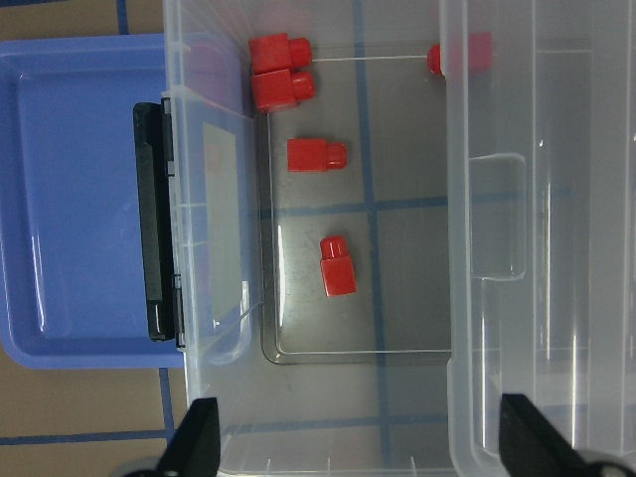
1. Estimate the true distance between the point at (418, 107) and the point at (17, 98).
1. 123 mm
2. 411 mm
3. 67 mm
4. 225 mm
2.
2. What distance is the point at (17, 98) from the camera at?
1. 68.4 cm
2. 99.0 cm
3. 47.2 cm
3.
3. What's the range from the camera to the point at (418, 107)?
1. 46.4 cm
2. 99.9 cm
1.
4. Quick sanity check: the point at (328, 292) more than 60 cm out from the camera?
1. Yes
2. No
2.
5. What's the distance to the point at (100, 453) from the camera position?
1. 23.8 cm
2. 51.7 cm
2.
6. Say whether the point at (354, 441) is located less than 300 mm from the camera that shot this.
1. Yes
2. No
2.
